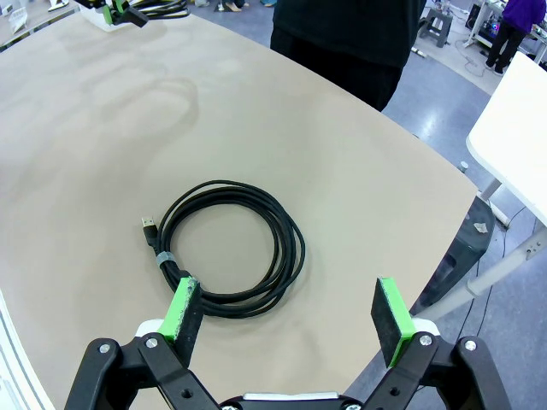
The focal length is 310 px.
[request] What distance is the point at (154, 87) from the camera at? (in cm) Tell me briefly.
[reply] About 46.9 centimetres.
[request] between the point at (477, 216) and the point at (172, 271) which is further from camera
Tell me briefly.
[reply] That would be the point at (477, 216).
[request] Work out how far the point at (236, 262) is from the camera's viewpoint. (in cm) Tell me briefly.
[reply] It's roughly 31.6 centimetres from the lens.
[request] Tell me if the point at (491, 70) is farther away than the point at (115, 166). Reply YES or NO.
[reply] YES
[request] Distance of the point at (498, 47) from the lens? (in cm) Tell me briefly.
[reply] 237.3 centimetres.
